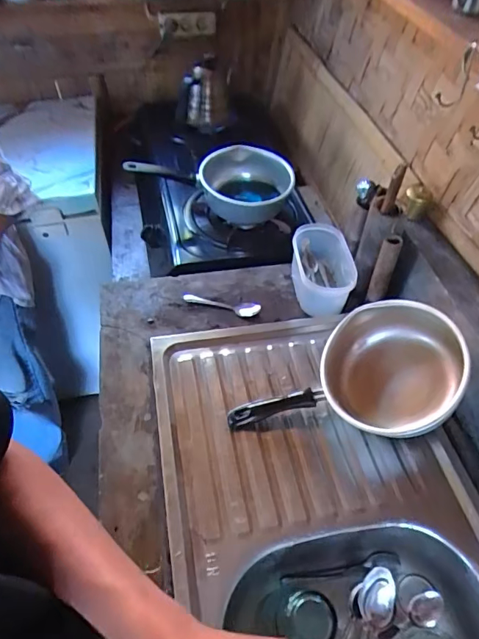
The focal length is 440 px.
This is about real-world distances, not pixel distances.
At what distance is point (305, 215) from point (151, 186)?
0.390m

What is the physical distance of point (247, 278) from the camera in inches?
33.37

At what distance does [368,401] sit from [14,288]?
0.783 meters

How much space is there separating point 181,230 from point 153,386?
0.582 m

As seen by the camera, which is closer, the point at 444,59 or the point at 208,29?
the point at 444,59

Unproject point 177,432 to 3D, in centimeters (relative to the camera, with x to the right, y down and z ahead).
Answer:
(-8.9, 16.3, 63.9)

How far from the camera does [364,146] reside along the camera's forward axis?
38.72 inches

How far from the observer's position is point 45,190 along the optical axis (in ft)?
3.458

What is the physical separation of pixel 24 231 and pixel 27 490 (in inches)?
35.02

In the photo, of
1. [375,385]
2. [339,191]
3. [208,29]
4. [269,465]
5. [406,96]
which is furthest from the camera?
[208,29]

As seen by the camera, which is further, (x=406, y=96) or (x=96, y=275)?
(x=96, y=275)

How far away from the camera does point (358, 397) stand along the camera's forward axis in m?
0.714

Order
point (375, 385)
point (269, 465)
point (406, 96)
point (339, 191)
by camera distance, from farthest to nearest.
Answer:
point (339, 191)
point (406, 96)
point (375, 385)
point (269, 465)

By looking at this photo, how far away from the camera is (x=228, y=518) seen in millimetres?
553

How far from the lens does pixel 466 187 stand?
71.6 centimetres

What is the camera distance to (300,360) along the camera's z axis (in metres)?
0.734

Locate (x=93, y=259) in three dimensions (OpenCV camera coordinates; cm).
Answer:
(-38.4, -15.8, 117.1)

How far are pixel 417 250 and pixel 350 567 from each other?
1.623ft

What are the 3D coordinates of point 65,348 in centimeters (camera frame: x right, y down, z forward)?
(-57.8, 9.7, 147.9)

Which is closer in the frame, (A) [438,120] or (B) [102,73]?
(A) [438,120]

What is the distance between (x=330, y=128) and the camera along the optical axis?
3.644 ft

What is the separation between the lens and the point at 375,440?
0.661 meters

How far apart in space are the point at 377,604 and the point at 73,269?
3.363 feet
